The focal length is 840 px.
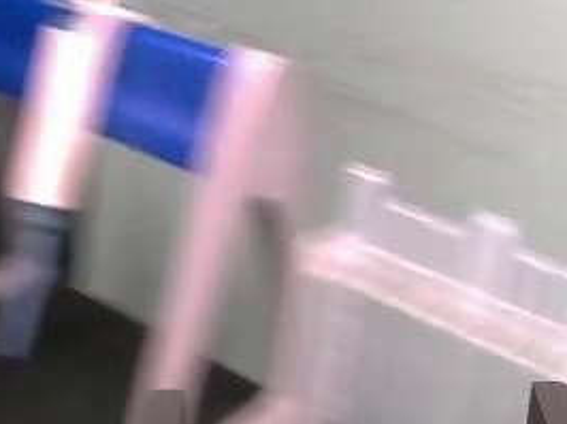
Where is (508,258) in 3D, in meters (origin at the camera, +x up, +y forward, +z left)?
(-0.021, 0.390, -0.104)

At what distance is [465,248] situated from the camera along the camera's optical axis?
399 millimetres

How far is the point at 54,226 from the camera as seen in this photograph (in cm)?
50.2

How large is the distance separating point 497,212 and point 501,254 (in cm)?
43.6

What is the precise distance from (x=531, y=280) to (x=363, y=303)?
0.086 metres

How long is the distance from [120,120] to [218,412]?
0.238 meters

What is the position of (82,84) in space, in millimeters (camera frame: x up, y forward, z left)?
(73, 475, 114)

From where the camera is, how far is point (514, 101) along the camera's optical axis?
771mm

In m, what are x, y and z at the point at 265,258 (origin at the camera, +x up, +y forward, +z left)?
(-0.028, 0.515, 0.011)

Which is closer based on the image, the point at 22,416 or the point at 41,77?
the point at 41,77

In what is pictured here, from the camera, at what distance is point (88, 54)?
1.545 ft

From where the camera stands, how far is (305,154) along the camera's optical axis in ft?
3.035

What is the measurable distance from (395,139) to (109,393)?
0.395 meters

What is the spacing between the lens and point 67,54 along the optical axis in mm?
469

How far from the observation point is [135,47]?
483 mm

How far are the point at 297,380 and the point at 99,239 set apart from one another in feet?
2.418

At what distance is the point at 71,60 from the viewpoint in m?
0.469

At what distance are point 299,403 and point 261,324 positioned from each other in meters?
0.562

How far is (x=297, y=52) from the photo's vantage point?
0.892 meters
